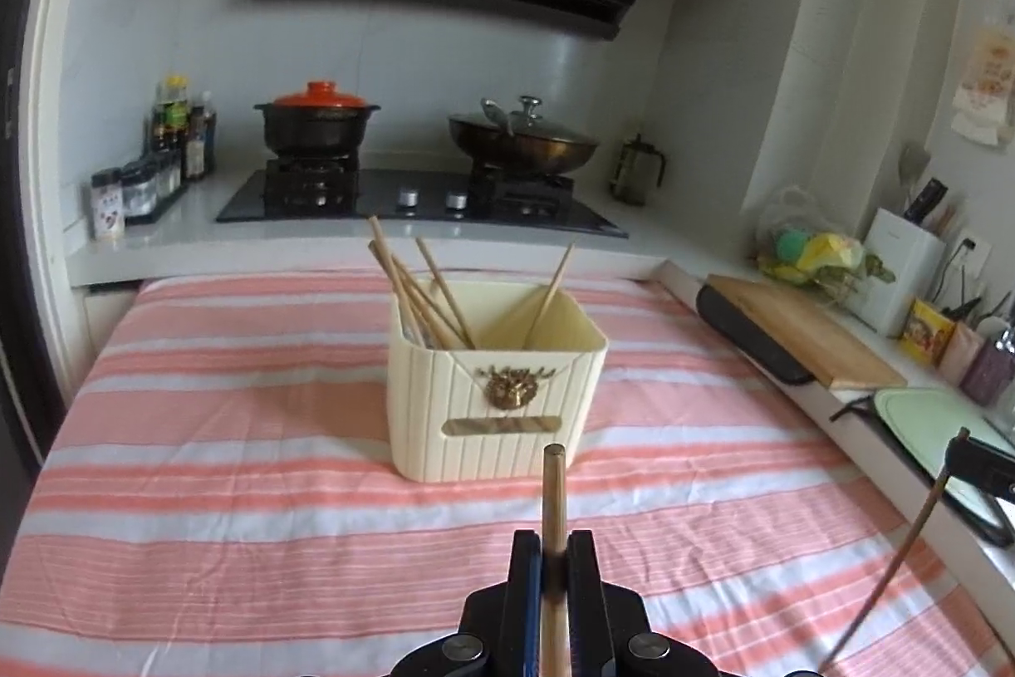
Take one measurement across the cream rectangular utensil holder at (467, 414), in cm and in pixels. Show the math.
Actual span ≈ 17.9 cm
Edges: (497, 282), (497, 478)
Span in pixels = 478 − 282 = 196 px
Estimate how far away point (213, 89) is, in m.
0.832
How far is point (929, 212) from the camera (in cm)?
78.4
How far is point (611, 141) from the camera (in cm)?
129.3
